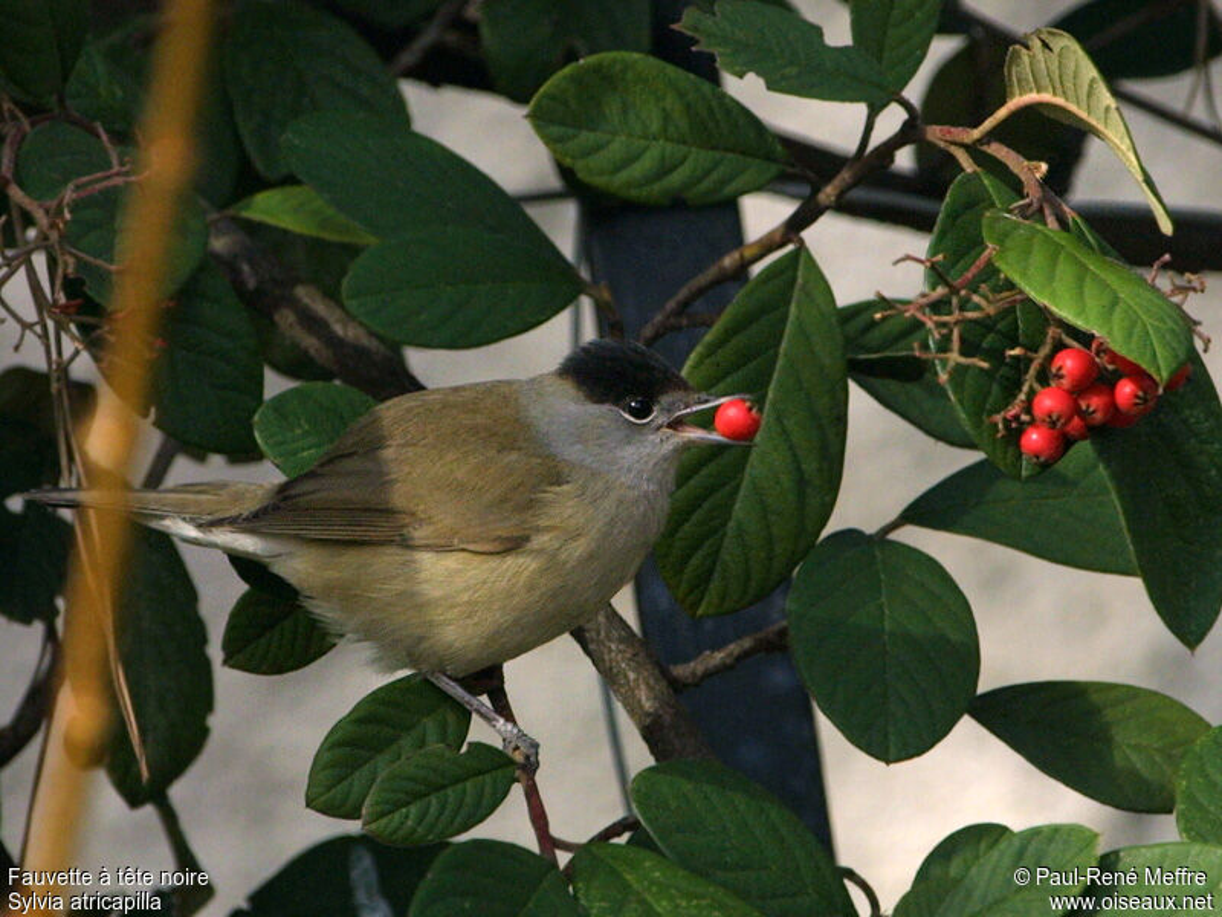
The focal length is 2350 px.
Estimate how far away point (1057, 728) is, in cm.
40.7
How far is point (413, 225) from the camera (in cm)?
41.8
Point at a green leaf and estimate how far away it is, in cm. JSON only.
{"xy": [784, 457], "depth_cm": 39.7}
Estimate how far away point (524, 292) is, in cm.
41.6
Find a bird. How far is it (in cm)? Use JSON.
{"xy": [459, 511], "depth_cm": 44.7}
